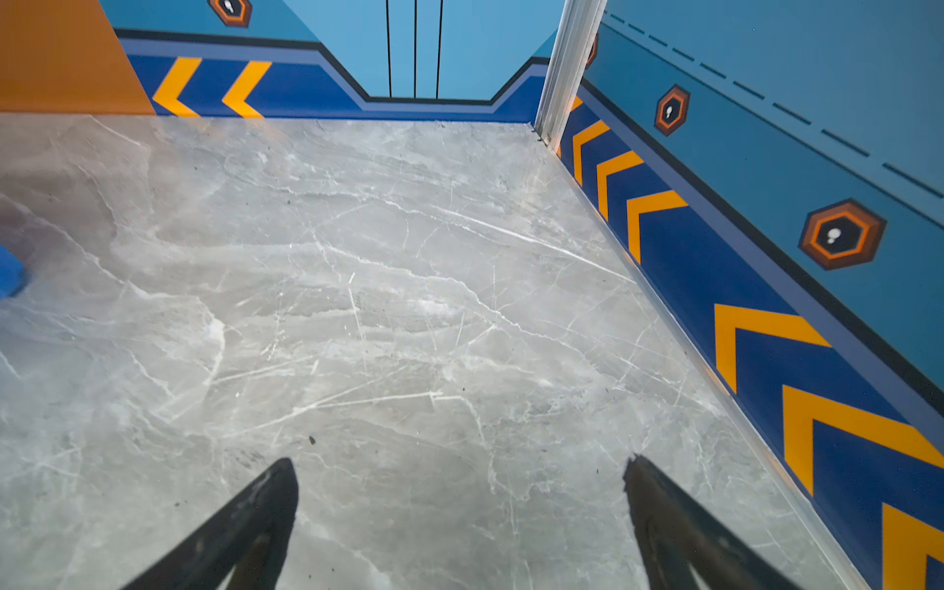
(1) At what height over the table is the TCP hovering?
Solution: The drop is 12 cm.
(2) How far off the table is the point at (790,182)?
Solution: It's 11 cm up.
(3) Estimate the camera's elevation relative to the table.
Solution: It's 23 cm up.
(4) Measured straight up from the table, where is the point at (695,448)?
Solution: Its height is 0 cm.
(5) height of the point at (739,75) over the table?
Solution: Its height is 15 cm.
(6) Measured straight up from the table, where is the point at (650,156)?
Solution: It's 6 cm up.
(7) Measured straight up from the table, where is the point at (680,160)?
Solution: Its height is 7 cm.
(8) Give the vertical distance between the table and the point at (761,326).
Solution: Its height is 2 cm.
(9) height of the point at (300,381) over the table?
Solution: Its height is 0 cm.
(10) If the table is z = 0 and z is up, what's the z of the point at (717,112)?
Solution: Its height is 12 cm.
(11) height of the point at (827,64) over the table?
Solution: It's 18 cm up.
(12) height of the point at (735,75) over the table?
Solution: Its height is 15 cm.
